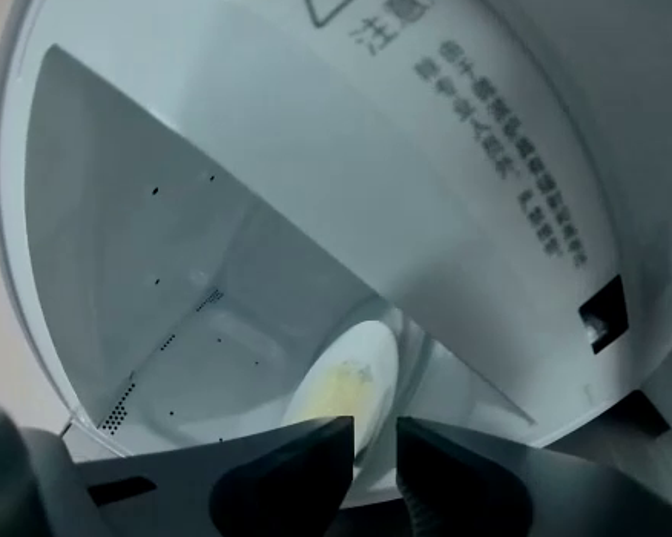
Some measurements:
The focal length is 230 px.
Q: depth of the spot at pixel [204, 318]
(Unit: mm) A rough figure will do. Format: JSON
A: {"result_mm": 345}
Q: Tell me: the spot at pixel [244, 347] or the spot at pixel [175, 368], which is nearer the camera? Format: JSON
A: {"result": "spot at pixel [175, 368]"}
Q: Tell me: the spot at pixel [187, 312] or the spot at pixel [373, 476], which is nearer the camera? Format: JSON
A: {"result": "spot at pixel [373, 476]"}
Q: What's the distance to the spot at pixel [233, 392] from the camera position (mm)? A rough figure will do. Format: JSON
A: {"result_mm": 297}
Q: So how far is the spot at pixel [233, 392] from the spot at pixel [204, 318] (mm)? A rough figure will do. Format: JSON
A: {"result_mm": 122}
Q: How far off is the spot at pixel [210, 368] from whoever took this picture (mm)? A rough figure will do. Format: JSON
A: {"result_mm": 302}
